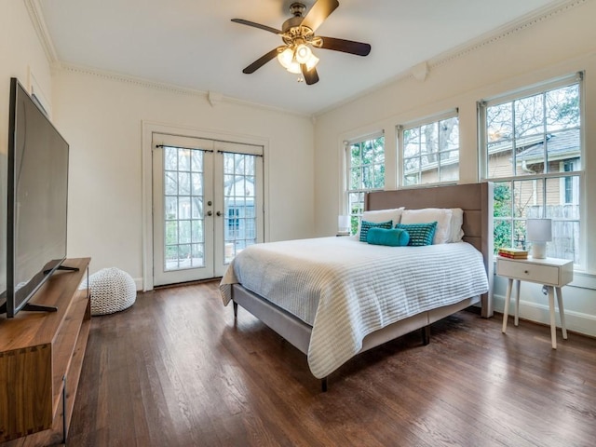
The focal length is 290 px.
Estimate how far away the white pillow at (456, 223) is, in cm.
284.9
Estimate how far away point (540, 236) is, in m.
2.271
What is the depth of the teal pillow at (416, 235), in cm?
266.4
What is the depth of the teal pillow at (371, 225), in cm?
312.9
